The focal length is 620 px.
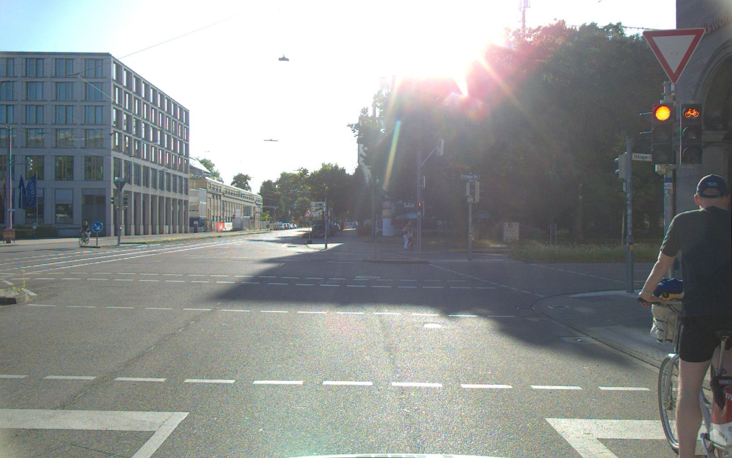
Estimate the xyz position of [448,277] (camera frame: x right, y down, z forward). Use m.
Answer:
(2.38, 1.53, 19.03)

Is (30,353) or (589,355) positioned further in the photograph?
(589,355)

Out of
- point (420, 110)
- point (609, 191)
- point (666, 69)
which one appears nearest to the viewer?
point (666, 69)

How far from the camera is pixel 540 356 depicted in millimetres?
7821

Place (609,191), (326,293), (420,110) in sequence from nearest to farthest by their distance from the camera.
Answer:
1. (326,293)
2. (609,191)
3. (420,110)

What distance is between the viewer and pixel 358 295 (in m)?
14.1

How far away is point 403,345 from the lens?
8.28 m

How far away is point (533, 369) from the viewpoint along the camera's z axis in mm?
6995

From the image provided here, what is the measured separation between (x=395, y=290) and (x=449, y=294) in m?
1.51

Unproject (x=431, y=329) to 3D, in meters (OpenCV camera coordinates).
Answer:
(0.92, 1.55, 9.62)

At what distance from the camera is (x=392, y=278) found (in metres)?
18.6

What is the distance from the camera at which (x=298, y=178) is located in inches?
3102

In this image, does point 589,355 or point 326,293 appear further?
point 326,293

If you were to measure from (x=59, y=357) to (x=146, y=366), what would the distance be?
115 centimetres

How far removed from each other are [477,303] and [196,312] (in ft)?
19.1

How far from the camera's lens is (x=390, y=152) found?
46.5 metres

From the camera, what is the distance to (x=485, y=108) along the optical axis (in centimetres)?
4286

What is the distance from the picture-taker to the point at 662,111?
335 inches

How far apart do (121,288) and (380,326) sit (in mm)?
7692

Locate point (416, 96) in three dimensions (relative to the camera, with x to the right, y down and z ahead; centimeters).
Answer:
(367, -1003, 5046)

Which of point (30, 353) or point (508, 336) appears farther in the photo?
point (508, 336)

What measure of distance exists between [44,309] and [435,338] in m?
6.92

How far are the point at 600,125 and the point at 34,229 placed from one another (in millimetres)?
59446
